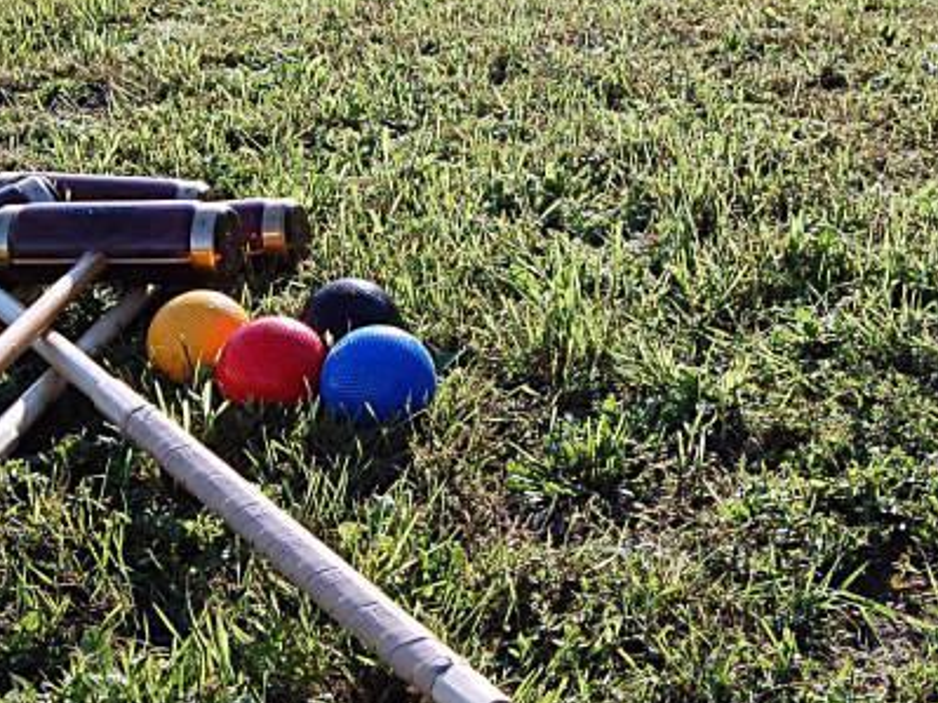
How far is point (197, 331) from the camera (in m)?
2.842
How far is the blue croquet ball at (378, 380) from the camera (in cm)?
268.9
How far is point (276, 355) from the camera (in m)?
2.721
